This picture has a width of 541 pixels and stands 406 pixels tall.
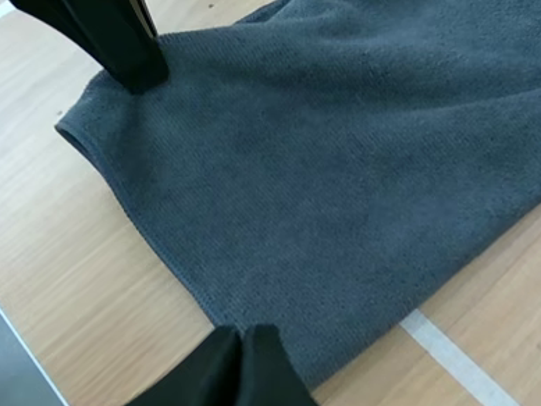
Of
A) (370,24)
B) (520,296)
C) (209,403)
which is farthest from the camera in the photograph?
(370,24)

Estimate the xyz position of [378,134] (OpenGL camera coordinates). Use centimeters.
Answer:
(5.9, 3.8, -29.1)

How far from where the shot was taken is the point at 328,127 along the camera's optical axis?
0.297 meters

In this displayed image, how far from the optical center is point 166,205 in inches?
11.19

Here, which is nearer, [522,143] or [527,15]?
[522,143]

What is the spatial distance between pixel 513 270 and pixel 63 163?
0.835 ft

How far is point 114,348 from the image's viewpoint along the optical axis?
0.267 m

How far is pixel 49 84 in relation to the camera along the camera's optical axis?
13.63 inches

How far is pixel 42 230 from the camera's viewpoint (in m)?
0.301

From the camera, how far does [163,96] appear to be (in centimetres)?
29.7

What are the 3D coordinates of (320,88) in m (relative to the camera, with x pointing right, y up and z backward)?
(0.029, 0.065, -0.303)

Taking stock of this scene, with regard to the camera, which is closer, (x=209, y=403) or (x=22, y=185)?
(x=209, y=403)

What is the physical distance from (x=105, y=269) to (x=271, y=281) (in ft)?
0.295

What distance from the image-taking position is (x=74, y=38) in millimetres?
254

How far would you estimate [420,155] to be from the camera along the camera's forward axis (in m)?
0.285

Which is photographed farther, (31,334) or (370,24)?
(370,24)

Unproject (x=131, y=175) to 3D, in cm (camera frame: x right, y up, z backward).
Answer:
(-7.2, 1.4, -28.5)

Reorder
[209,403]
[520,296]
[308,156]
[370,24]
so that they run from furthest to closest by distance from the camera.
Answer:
[370,24]
[308,156]
[520,296]
[209,403]

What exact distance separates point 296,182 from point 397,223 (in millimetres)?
56

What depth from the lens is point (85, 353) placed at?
0.879ft

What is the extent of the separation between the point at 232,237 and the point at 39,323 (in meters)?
0.106

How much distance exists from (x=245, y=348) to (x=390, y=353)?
0.539ft

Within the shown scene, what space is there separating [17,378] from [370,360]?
3.069 ft
